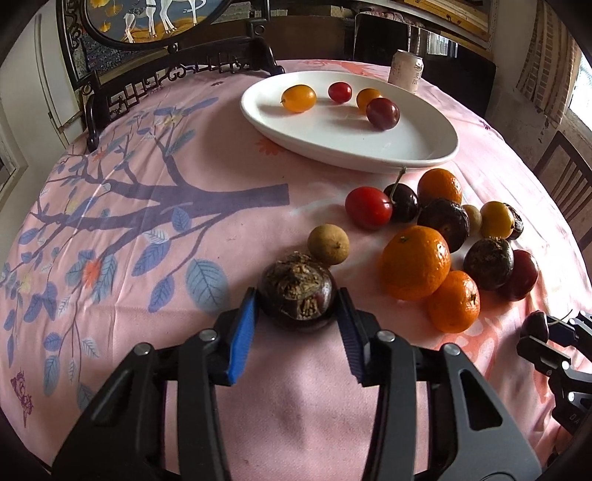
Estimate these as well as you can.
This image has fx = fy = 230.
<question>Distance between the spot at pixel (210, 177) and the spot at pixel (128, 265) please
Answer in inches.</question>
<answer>roughly 4.0 in</answer>
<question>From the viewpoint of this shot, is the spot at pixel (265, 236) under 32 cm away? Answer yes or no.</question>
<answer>Yes.</answer>
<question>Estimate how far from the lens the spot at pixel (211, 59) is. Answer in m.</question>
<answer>It's about 0.324 m away.</answer>
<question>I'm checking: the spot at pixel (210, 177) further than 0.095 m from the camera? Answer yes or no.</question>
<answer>Yes.</answer>
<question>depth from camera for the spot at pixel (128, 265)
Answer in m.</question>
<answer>Estimated at 0.134 m.</answer>
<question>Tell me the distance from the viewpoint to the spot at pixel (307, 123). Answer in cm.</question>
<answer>Approximately 23.3 cm.</answer>
